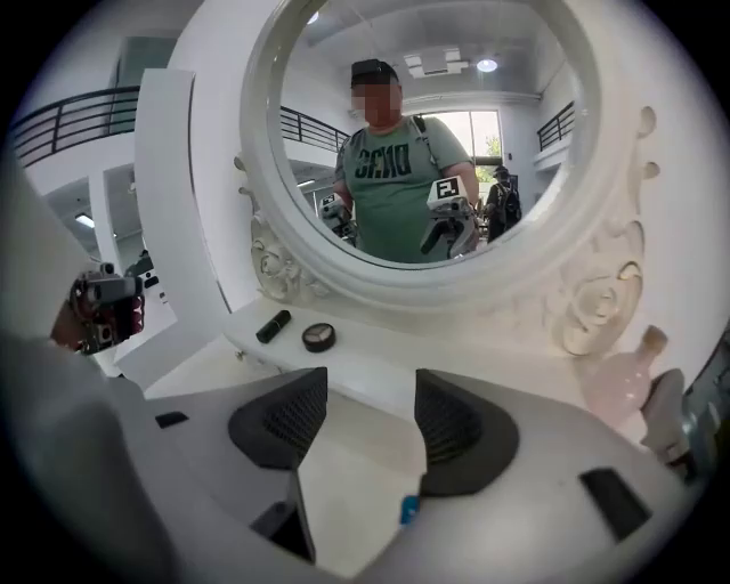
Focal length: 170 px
- black lipstick (x, y): x=273, y=327
- dist pixel x=289, y=365 to pixel x=407, y=441: 195 mm
- round compact (x, y): x=319, y=334
- line length pixel x=329, y=438 to pixel x=276, y=384: 216 mm
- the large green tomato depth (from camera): large green tomato not visible
